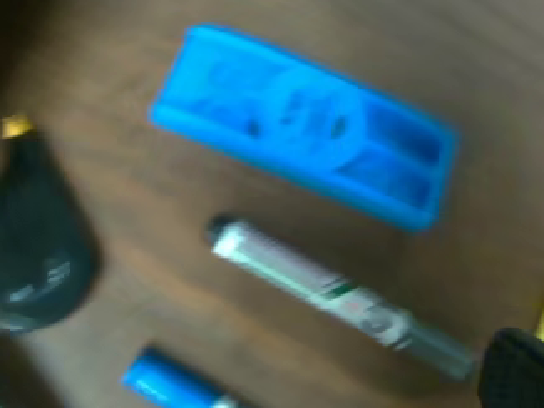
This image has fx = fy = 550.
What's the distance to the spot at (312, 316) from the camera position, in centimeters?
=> Estimated at 26.4 cm.
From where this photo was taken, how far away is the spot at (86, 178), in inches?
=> Approximately 10.0 in.
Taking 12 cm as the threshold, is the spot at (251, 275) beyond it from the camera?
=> Yes.
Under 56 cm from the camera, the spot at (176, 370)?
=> Yes.
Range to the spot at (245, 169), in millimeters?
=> About 273 mm from the camera.
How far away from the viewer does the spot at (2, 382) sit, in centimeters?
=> The spot at (2, 382) sits about 22.6 cm away.
